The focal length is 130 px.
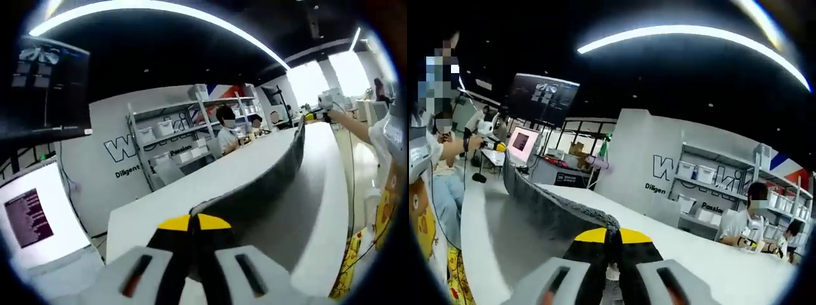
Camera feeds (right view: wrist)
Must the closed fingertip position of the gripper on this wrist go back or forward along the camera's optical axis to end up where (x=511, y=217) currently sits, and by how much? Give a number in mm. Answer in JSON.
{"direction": "forward", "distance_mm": 239}

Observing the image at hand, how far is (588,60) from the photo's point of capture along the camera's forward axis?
1.981 meters

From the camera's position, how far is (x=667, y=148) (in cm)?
272.2

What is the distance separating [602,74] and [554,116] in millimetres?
2226

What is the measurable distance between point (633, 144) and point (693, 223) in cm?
211.1

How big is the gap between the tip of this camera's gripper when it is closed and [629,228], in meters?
0.682

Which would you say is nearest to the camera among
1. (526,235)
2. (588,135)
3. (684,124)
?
(526,235)

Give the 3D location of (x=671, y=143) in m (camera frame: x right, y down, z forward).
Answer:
(1.257, -0.449, 2.689)

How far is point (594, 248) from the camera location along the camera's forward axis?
7.2 centimetres

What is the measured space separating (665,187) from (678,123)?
1.457m

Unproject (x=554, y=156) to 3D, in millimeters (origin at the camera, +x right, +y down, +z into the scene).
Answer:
(-1352, -169, 2855)

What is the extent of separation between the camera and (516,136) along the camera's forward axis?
82.0 cm

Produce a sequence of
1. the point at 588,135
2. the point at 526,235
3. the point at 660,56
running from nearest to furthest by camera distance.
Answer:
the point at 526,235
the point at 660,56
the point at 588,135

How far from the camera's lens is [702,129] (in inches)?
93.76

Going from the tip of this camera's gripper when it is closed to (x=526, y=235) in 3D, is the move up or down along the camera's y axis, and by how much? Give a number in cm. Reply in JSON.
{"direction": "down", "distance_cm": 17.2}

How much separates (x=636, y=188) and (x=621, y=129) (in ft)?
4.682

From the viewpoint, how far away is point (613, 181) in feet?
9.849

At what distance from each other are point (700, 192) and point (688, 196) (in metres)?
0.237

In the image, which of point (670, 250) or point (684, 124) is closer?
point (670, 250)

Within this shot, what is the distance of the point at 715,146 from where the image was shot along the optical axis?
218.8 centimetres

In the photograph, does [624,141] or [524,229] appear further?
[624,141]

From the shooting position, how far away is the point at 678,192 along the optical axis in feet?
7.926

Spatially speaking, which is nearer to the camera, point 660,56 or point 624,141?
point 660,56

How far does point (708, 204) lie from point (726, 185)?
536mm

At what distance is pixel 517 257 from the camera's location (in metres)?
0.219

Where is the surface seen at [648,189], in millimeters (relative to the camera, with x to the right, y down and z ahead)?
(736, 544, 2753)

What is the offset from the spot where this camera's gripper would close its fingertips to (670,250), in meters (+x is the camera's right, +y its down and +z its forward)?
(0.280, 0.385, 0.413)
